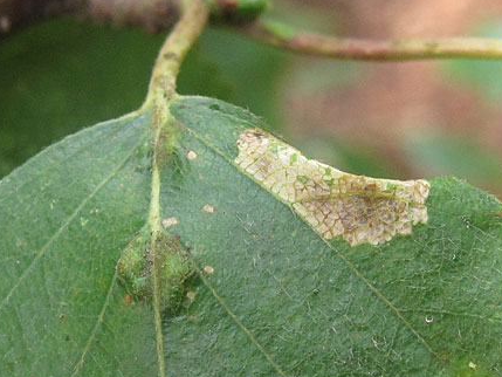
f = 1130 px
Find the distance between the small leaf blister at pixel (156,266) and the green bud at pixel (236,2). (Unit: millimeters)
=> 20 mm.
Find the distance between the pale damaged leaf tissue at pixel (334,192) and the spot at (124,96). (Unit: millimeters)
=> 24 mm.
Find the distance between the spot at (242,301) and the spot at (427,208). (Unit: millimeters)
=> 11 mm.
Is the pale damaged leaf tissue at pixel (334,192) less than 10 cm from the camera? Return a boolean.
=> True
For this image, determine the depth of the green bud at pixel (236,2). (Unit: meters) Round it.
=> 0.07 m.
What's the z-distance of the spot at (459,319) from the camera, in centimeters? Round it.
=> 6 cm.
